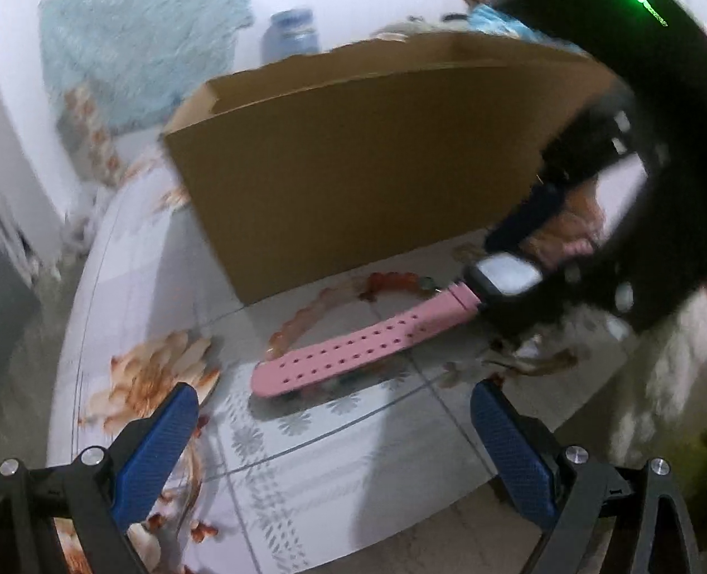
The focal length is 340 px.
<question>From the camera, how far is the surface at [239, 558], in centimeters?</question>
<answer>around 10.4 centimetres</answer>
<question>how far away is the surface at [83, 206] from the camera in this shot
In centimeters, please.</question>
<answer>around 135.2 centimetres</answer>
<question>How much depth separates the surface at [344, 531] from the surface at [358, 344], in centimeters?</question>
<answer>around 5.6 centimetres</answer>
<question>What distance is the surface at [250, 511] from the camera at, in centimeters?</question>
<answer>around 12.1 centimetres</answer>
<question>How far from the camera would you say the surface at [295, 514] is, in centimeters?</question>
<answer>around 12.0 centimetres</answer>
<question>Could you estimate how far the surface at [403, 9] is from the camera, in centimeters?</question>
<answer>around 178.4 centimetres</answer>
<question>Estimate the real-world distance between the surface at [403, 9] and the surface at [250, 511]. In centimeters, please.</question>
<answer>around 264.8 centimetres</answer>
